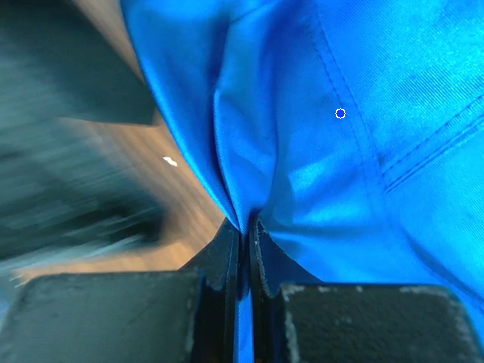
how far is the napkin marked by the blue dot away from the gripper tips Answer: 6.8 cm
